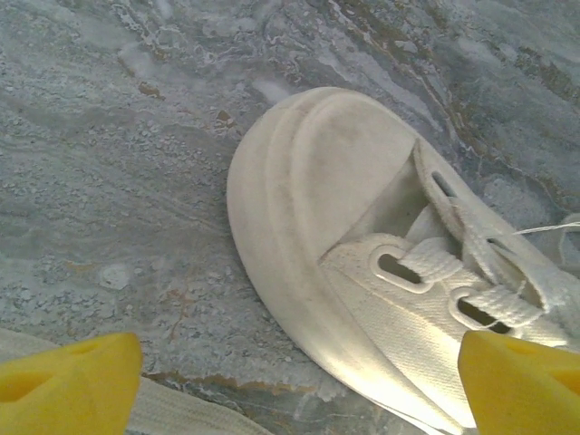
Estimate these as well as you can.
**Looking at the gripper, is the light sneaker at 373,254 off to its left or its right?**
right

**how far forward must the claw go to be level with the light sneaker at 373,254
In centimeters, please. Digits only.**
3.6

